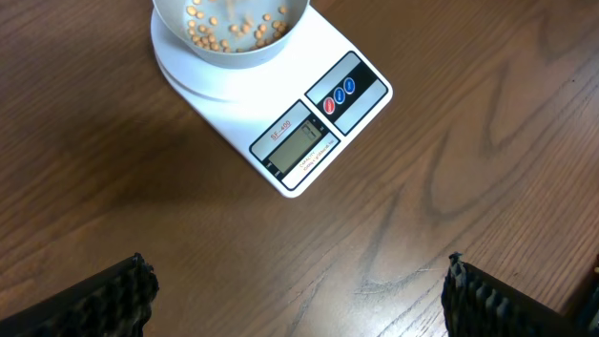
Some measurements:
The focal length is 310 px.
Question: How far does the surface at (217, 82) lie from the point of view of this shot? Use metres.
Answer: ~0.266 m

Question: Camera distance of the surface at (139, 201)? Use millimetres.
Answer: ~278 mm

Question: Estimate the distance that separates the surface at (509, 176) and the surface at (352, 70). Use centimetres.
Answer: ~19.6 cm

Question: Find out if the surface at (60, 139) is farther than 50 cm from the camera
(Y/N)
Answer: N

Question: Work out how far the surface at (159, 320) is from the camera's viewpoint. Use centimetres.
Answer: ~26.2 cm

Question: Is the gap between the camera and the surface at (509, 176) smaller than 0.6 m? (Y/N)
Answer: Y

